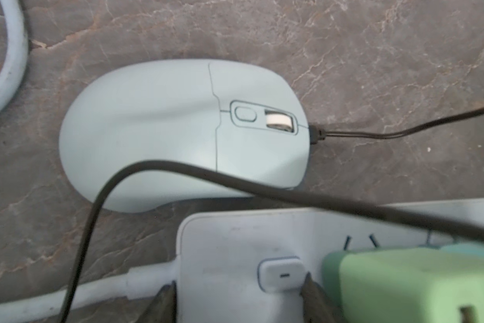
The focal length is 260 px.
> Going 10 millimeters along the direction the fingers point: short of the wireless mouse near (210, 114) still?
yes
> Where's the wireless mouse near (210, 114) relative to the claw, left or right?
To line up with the wireless mouse near (210, 114), the gripper must shift left.
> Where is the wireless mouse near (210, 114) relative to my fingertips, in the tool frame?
The TCP reaches the wireless mouse near (210, 114) after a tool-frame translation of 10 millimeters to the left, 53 millimeters up and 30 millimeters forward.
